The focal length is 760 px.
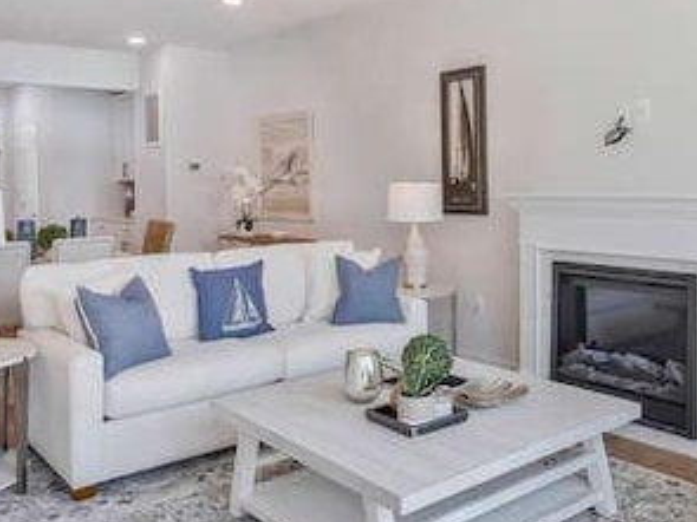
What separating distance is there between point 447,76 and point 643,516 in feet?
10.5

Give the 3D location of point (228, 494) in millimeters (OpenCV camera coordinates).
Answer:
(-479, 950, 3285)

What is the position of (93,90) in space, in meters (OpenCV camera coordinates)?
(-2.83, -1.93, 8.80)

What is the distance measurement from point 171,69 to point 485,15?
13.1ft

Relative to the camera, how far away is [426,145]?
5415 millimetres

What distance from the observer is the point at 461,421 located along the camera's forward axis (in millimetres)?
2722

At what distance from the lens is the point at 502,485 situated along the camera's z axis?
281 cm

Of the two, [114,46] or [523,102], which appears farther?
[114,46]

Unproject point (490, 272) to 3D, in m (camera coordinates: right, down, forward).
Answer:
(0.96, 0.07, 5.07)

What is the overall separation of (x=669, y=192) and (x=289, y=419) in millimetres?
2358

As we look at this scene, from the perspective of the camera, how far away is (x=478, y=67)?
4907mm

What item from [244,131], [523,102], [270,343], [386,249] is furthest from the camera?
[244,131]

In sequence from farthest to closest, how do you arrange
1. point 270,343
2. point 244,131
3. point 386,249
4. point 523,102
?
1. point 244,131
2. point 386,249
3. point 523,102
4. point 270,343

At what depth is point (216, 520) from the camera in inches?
120

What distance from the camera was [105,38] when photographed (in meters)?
7.53

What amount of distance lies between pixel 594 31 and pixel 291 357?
247 centimetres

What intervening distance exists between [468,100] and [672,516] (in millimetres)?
2984

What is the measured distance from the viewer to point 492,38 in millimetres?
4812

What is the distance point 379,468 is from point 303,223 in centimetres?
455

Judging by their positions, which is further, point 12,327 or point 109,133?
point 109,133

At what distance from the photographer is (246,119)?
7.46m

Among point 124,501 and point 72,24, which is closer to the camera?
point 124,501

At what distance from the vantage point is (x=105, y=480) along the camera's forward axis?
11.1ft
